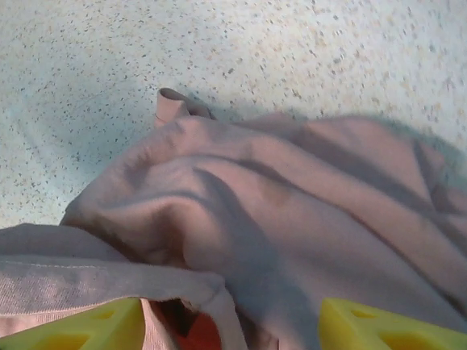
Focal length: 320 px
how far till the fingertips are even with the cloth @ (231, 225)
In centimeters, please. Tell me briefly. About 6.0cm, forward only.
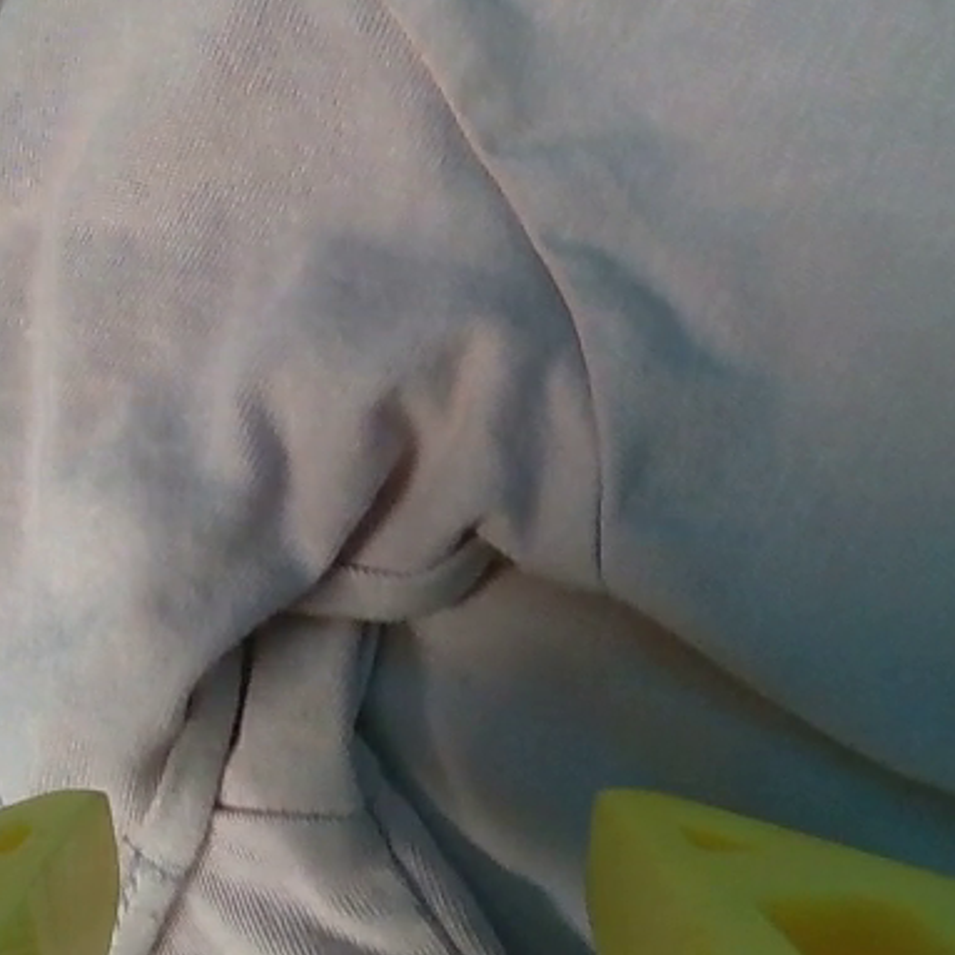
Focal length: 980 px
how far till the fingertips are even with the cloth @ (450, 352)
In centimeters, please. Tell me briefly. About 3.9cm, forward only.
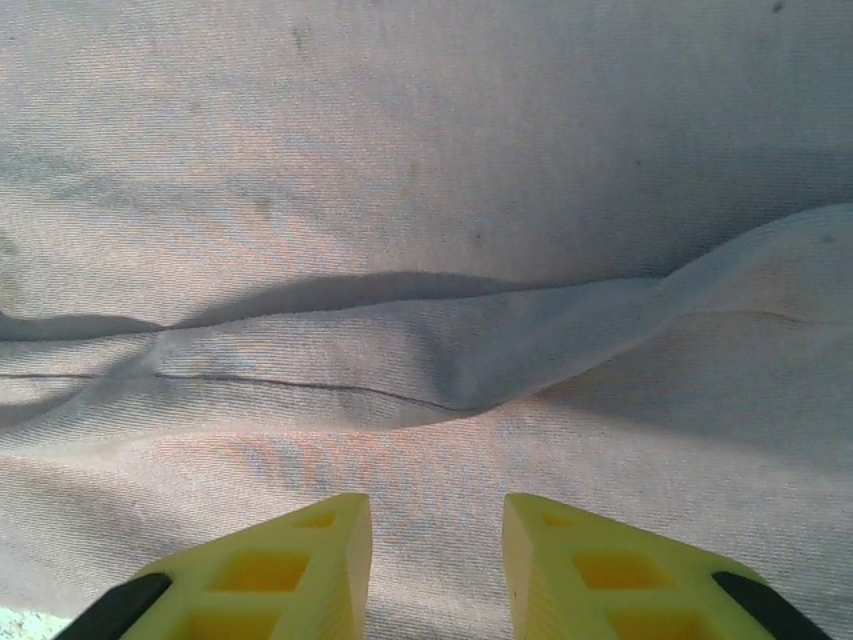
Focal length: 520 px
how far till the fingertips are even with the cloth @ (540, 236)
In centimeters, please. Tell me briefly. About 4.5cm, forward only.
